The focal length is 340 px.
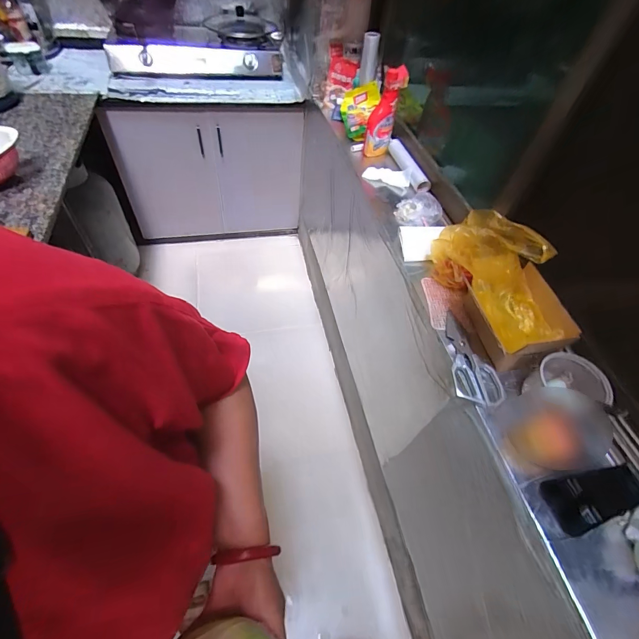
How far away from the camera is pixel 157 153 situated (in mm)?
1488

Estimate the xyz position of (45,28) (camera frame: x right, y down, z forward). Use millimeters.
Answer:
(-1136, -1204, 1411)

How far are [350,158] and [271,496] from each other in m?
1.184

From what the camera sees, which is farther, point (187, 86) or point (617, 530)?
point (187, 86)

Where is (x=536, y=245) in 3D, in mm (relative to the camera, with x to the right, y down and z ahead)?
(380, -129, 596)

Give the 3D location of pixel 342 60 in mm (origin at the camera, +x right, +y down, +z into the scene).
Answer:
(81, -916, 1203)

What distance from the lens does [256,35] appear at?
4.593 feet

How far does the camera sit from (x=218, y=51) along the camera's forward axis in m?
1.355

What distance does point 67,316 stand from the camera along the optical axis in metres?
0.152

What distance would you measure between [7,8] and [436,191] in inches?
66.26

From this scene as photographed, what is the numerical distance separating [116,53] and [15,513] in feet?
5.649

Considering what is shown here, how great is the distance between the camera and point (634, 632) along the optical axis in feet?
1.423

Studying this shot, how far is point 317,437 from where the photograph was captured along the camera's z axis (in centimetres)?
128.6

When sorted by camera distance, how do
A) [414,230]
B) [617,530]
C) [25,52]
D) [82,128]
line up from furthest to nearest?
1. [25,52]
2. [82,128]
3. [414,230]
4. [617,530]

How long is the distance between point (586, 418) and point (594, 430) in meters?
0.022

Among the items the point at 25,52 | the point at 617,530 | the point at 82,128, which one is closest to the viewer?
the point at 617,530

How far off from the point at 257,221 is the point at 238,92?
24.11 inches

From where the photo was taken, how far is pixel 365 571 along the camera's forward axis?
3.545ft

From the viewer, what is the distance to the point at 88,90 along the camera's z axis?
1.309m

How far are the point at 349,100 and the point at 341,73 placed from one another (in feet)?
0.583

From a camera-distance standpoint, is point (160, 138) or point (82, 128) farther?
point (160, 138)

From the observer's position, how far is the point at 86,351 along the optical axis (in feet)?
0.524

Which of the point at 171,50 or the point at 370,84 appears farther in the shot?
the point at 171,50
